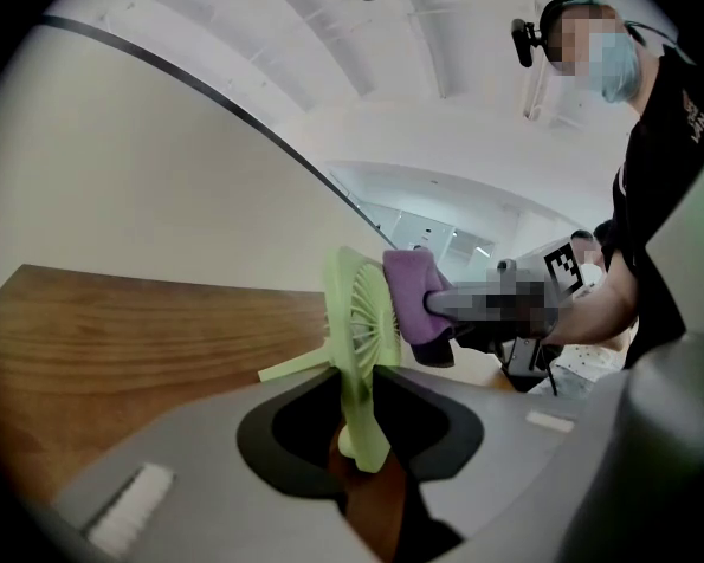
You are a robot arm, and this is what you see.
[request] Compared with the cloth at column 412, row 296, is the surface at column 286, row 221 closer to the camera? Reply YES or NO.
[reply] NO
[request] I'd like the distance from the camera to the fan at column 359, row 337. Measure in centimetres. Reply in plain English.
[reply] 12 cm or so.
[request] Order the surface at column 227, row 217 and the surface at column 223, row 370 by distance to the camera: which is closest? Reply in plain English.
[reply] The surface at column 223, row 370.
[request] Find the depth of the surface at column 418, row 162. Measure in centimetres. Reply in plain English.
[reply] Around 203 cm.
